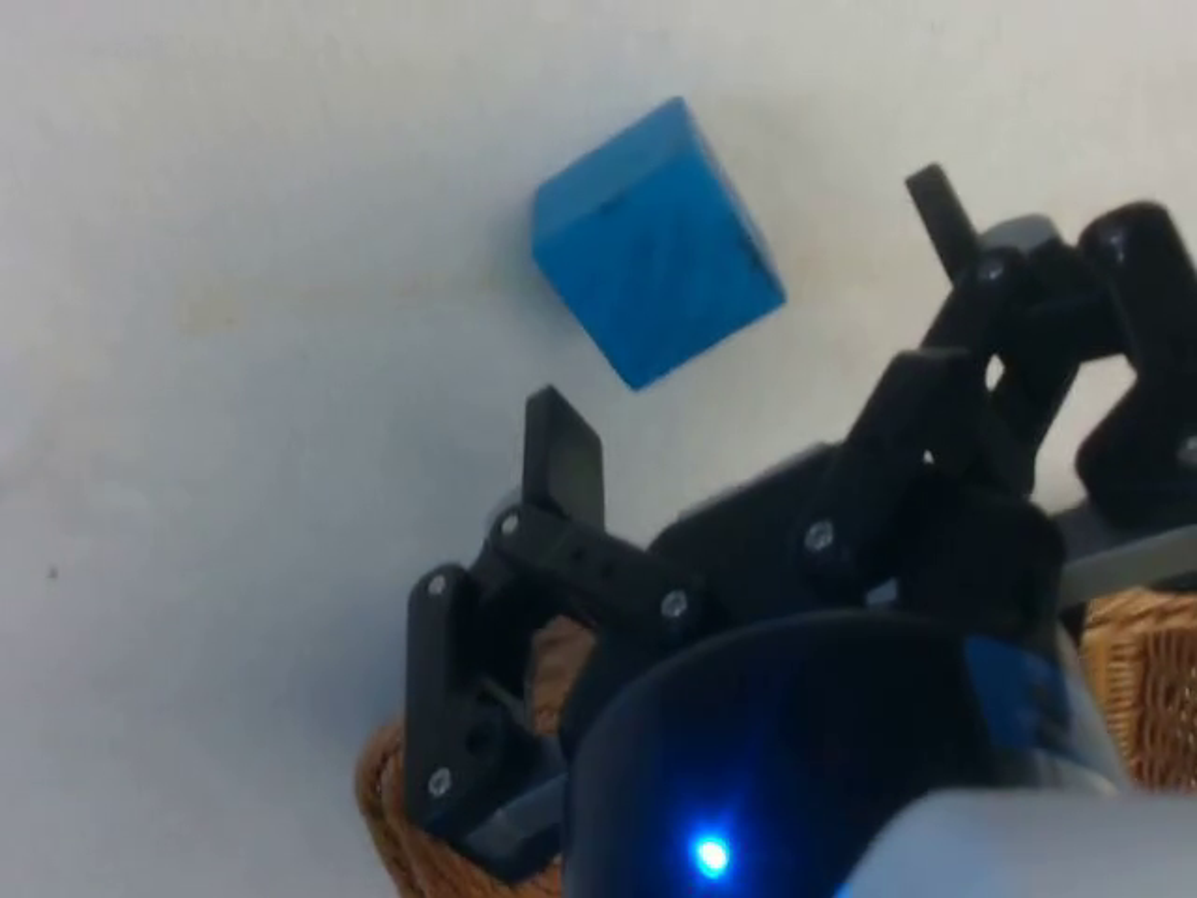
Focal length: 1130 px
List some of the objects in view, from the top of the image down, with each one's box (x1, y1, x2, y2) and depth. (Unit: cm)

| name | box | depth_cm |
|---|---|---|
| blue cube | [533, 99, 784, 389] | 28.1 |
| brown wicker basket | [355, 591, 1197, 898] | 40.8 |

